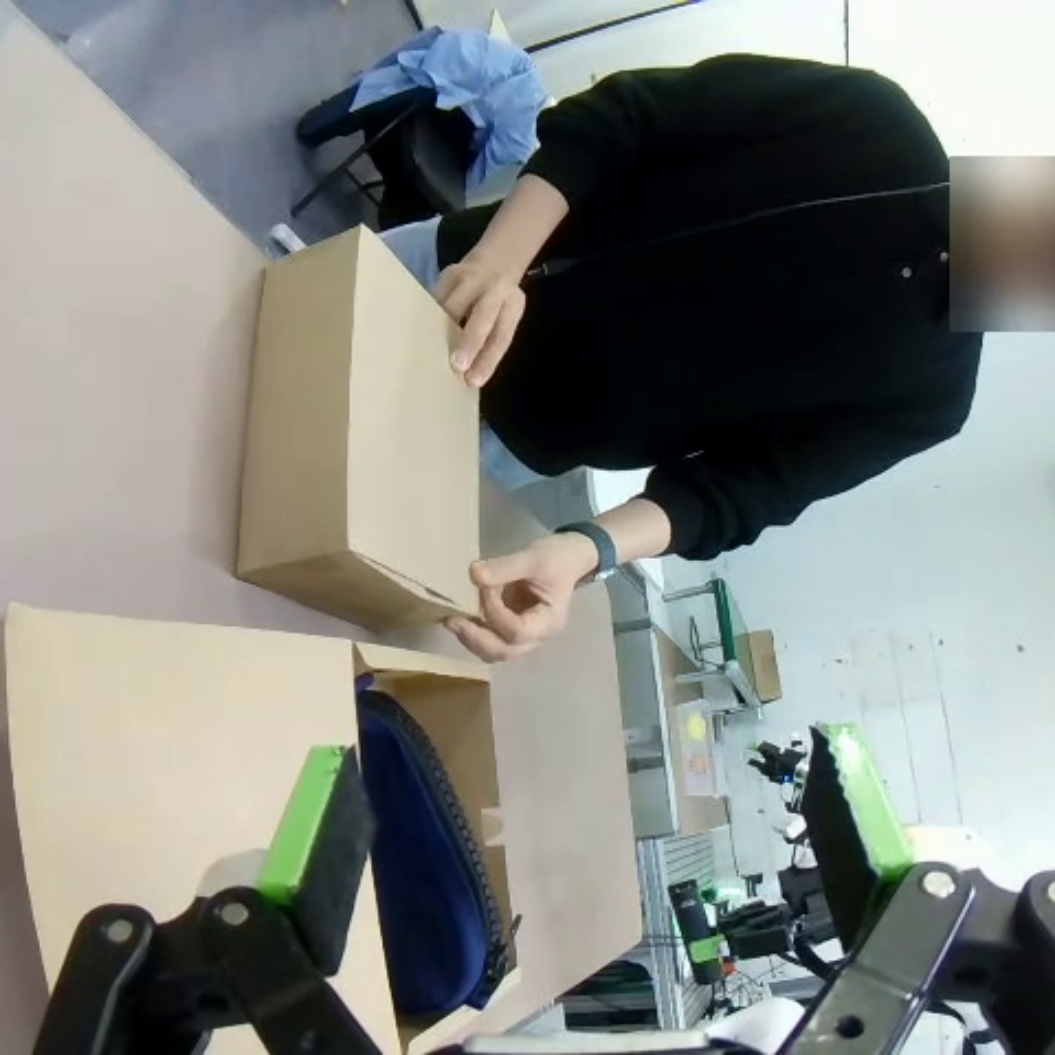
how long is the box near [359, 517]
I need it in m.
It's 0.270 m long.

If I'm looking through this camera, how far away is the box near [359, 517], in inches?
Depth: 17.4 in.

